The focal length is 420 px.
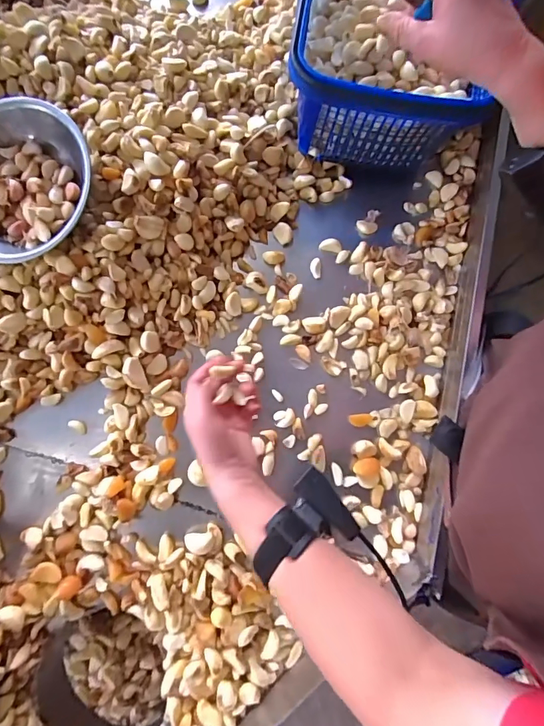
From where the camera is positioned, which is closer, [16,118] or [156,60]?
[16,118]

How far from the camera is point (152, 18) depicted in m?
0.537

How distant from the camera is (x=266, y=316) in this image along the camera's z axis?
55.1 cm

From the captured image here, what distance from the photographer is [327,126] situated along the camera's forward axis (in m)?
0.482

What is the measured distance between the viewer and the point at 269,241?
0.572 meters

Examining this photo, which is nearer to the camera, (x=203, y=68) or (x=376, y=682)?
(x=376, y=682)

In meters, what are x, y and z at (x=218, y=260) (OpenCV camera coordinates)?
(-0.073, -0.143, 0.561)

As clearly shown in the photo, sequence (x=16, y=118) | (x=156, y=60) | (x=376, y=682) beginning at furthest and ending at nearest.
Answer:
(x=156, y=60), (x=16, y=118), (x=376, y=682)

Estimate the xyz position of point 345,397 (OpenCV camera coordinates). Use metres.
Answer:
(0.092, 0.038, 0.545)

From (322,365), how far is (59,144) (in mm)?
436

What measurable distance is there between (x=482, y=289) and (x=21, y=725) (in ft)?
2.306

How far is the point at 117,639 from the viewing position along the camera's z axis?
0.650 meters

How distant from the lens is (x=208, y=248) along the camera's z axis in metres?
0.555

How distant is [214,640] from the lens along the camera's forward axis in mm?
510

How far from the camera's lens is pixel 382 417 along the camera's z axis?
54.0 centimetres

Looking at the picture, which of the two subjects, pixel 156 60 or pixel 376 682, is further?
pixel 156 60

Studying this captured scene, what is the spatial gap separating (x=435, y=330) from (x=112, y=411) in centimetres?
41.8

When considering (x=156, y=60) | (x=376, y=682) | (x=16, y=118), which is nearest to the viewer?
(x=376, y=682)

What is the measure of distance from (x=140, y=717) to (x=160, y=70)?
2.951 feet

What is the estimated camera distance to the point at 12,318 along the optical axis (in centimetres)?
50.1

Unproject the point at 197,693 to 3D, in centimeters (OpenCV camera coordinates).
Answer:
(-8.0, 34.4, 50.6)

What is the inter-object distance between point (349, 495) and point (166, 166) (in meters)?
0.455

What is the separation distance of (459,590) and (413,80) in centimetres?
53.7
